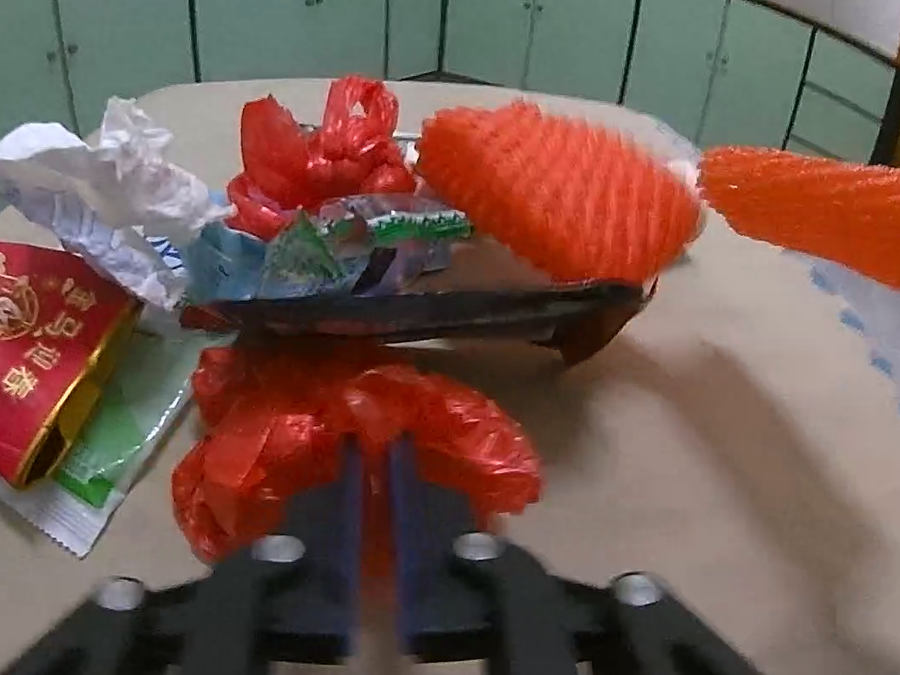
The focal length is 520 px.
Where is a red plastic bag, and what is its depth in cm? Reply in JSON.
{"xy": [291, 169], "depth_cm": 18.9}
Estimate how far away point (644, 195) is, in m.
0.157
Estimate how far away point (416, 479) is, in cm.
10.0
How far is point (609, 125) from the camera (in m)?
0.430
